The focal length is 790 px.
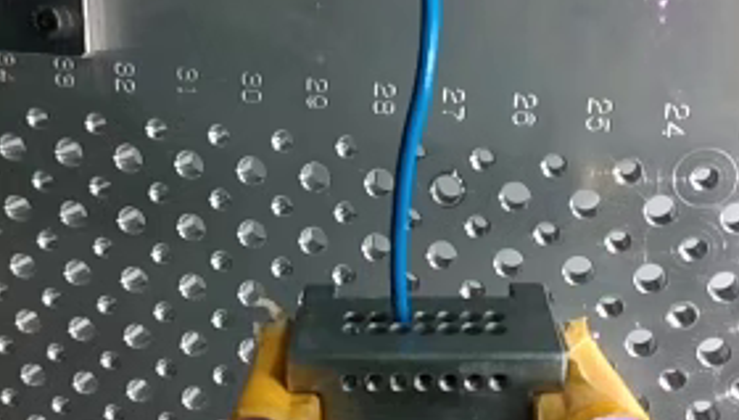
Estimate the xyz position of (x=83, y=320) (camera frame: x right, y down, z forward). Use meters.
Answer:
(-0.096, 0.037, 0.271)

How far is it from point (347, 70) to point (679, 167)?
96mm

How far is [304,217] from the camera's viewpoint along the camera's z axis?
24.3 centimetres

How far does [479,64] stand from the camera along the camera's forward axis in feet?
0.719

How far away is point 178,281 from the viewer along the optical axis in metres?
0.259

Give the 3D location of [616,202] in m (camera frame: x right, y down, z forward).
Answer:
(0.069, -0.002, 0.219)

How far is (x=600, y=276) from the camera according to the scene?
0.739 ft

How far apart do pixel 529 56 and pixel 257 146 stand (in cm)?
8.4

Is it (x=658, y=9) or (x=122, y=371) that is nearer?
(x=658, y=9)

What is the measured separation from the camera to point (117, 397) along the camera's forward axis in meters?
0.276

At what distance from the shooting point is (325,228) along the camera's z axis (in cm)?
24.2

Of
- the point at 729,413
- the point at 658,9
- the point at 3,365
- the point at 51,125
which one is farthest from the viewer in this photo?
the point at 3,365

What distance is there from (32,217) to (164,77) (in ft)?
0.224

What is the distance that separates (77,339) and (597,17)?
196 millimetres

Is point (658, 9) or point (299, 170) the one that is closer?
point (658, 9)

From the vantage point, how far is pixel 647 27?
206 millimetres

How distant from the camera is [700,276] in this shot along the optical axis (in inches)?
8.60
